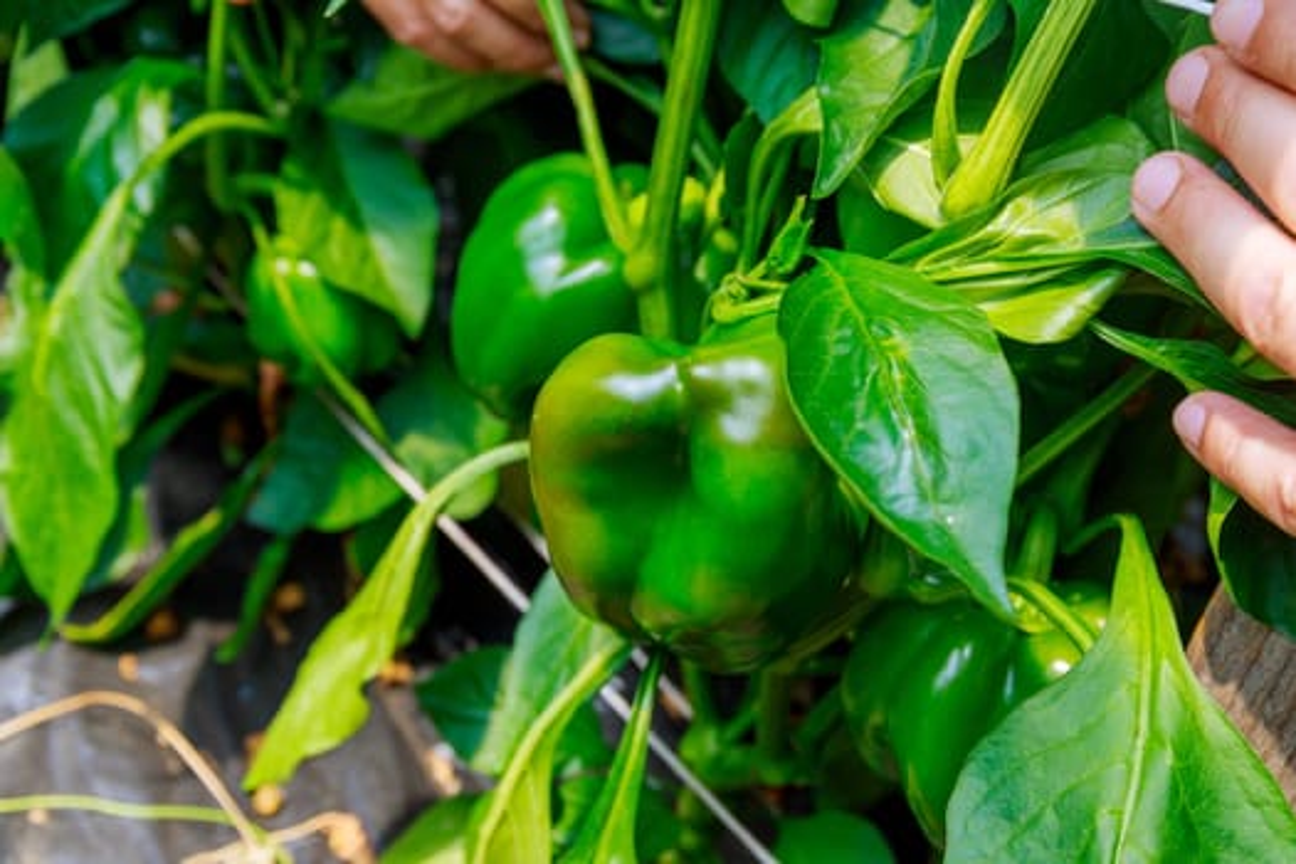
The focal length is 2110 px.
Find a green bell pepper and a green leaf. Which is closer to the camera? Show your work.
Green bell pepper: pixel (692, 494), depth ≈ 57.0 cm
Green leaf: pixel (909, 408), depth ≈ 47.0 cm
Depths: 47.0 < 57.0
Closer: green leaf
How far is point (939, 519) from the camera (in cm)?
45.0
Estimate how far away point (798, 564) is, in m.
0.564
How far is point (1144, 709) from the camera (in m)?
0.520
